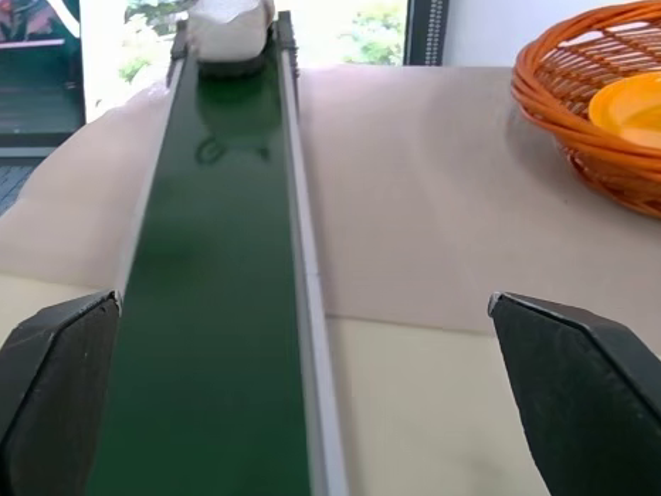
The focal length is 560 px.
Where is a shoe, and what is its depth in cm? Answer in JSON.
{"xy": [230, 6], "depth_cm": 41.7}
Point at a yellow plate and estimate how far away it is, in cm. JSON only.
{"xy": [640, 106], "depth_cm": 39.3}
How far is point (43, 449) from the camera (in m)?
0.068
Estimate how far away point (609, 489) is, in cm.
7.1
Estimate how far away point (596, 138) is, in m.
0.323
